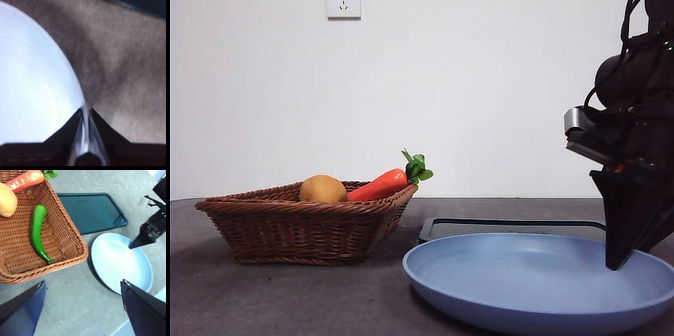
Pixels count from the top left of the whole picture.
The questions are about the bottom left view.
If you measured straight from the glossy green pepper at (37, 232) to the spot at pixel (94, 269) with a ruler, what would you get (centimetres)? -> Somewhere around 16.9 centimetres.
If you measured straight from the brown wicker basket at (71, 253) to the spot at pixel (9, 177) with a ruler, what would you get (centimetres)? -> Somewhere around 25.2 centimetres.
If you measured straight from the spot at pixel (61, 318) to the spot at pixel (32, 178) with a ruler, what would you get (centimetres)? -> Somewhere around 33.5 centimetres.
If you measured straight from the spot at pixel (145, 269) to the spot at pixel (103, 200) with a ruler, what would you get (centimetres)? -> Somewhere around 30.2 centimetres.
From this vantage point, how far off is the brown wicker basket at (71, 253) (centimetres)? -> 37.0 centimetres.
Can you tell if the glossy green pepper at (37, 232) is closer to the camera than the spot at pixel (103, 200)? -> yes
